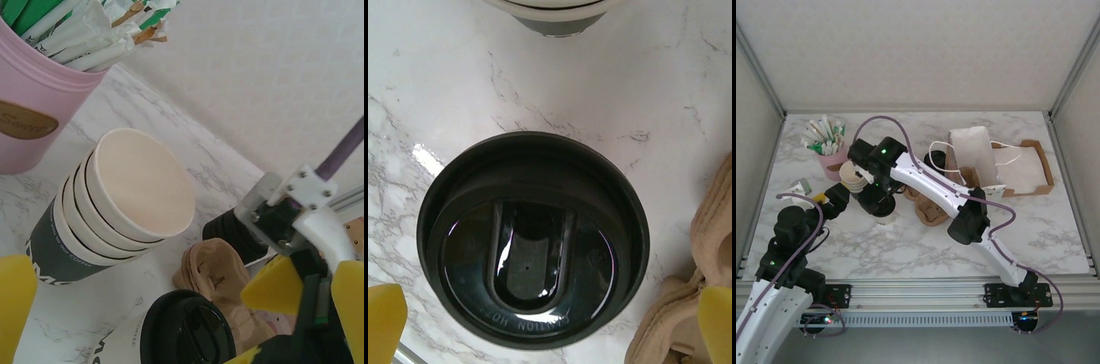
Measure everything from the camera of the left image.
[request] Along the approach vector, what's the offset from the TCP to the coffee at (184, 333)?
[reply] 60 millimetres
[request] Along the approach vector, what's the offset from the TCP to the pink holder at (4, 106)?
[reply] 162 millimetres
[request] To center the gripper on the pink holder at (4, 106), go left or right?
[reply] left
